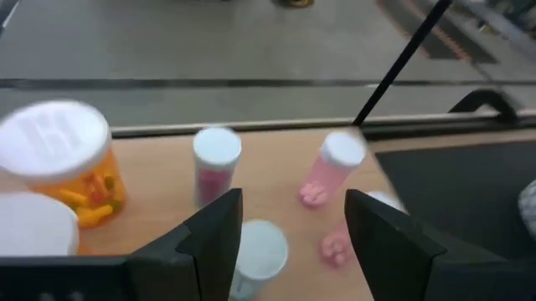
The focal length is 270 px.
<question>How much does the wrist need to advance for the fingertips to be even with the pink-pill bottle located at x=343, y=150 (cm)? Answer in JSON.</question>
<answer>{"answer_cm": 6.0}</answer>
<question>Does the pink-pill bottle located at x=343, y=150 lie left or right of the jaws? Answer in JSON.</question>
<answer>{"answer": "right"}</answer>
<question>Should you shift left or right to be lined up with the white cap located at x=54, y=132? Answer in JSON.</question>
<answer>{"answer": "left"}</answer>
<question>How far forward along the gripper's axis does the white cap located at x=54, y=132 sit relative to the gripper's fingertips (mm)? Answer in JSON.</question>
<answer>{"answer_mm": 22}</answer>
